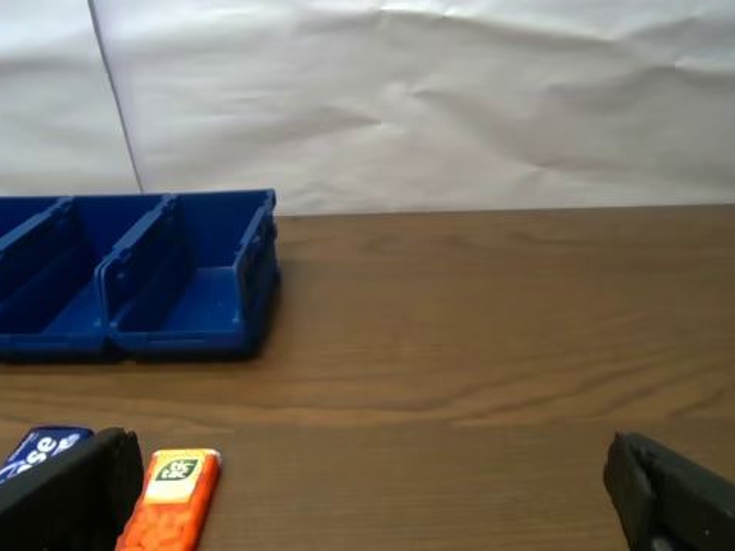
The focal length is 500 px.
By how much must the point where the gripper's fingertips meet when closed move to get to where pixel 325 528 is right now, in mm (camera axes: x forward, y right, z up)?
(161, -24, -101)

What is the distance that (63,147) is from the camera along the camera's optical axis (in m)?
0.590

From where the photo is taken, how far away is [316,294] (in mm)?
460

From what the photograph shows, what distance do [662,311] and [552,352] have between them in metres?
0.124

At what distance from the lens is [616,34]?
0.521m

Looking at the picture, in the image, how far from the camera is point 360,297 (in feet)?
1.492

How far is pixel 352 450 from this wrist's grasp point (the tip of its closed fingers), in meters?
0.218

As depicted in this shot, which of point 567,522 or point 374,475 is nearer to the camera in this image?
point 567,522

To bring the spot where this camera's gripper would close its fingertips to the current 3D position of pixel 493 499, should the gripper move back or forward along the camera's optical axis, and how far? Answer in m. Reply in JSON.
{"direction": "forward", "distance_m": 0.172}

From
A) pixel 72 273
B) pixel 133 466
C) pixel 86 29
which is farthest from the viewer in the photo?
pixel 86 29

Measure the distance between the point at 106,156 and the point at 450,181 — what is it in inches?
16.00

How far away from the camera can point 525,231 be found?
0.562 m

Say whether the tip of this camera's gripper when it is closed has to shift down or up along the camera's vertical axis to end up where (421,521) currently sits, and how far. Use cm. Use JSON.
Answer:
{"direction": "down", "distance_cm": 9.8}

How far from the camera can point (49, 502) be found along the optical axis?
0.237 ft

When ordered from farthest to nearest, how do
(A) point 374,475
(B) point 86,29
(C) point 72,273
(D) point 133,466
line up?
(B) point 86,29
(C) point 72,273
(A) point 374,475
(D) point 133,466

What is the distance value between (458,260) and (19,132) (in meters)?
0.521

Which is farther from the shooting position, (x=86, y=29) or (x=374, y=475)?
(x=86, y=29)

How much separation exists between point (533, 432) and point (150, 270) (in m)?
0.310

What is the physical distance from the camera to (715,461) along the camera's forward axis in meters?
0.288

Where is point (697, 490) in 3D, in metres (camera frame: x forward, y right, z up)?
(0.072, 0.049, -0.032)

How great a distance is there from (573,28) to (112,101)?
1.657ft

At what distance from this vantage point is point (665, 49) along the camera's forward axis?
0.529m

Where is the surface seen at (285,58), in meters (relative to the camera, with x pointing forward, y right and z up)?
(0.537, -0.087, 0.231)

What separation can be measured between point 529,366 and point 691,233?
1.055ft

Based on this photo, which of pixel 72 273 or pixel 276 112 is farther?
pixel 276 112

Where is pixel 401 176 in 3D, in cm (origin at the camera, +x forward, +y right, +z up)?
(59.9, 4.2, 11.8)

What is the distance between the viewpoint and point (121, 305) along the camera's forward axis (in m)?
0.364
